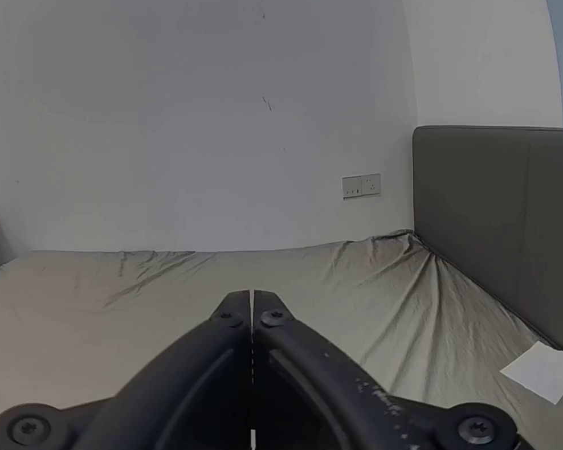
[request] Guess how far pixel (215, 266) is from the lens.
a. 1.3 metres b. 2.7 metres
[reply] a. 1.3 metres
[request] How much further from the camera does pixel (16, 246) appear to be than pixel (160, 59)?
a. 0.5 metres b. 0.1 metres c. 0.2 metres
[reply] c. 0.2 metres
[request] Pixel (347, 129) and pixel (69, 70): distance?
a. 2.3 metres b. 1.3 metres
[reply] b. 1.3 metres
